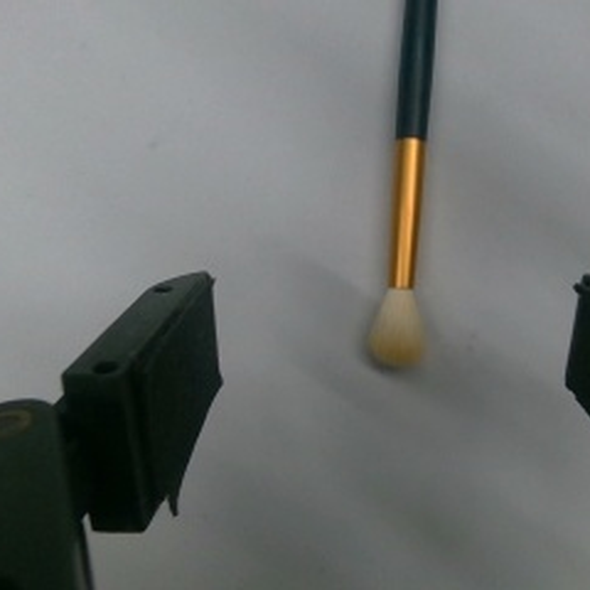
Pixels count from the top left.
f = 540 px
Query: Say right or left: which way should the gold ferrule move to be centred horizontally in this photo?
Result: left
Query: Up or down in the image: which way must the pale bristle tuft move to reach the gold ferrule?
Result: up
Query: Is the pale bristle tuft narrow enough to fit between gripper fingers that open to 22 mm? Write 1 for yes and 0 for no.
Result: 1
